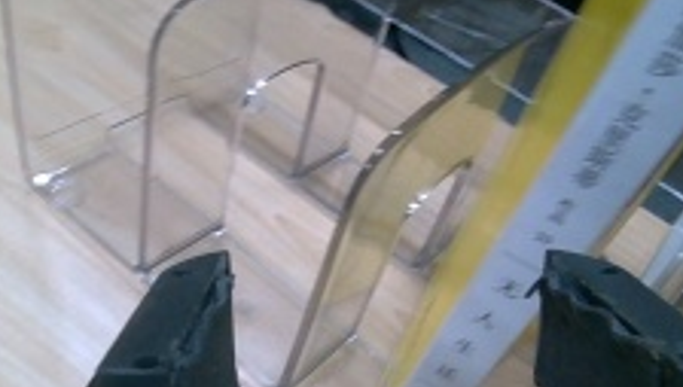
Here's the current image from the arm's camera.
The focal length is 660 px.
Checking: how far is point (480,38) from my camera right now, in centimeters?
29.0cm
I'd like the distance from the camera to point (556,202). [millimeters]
104mm
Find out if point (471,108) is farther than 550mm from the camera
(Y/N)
N
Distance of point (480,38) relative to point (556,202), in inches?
7.9in
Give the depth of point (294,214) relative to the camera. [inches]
12.8in
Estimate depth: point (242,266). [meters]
0.292m
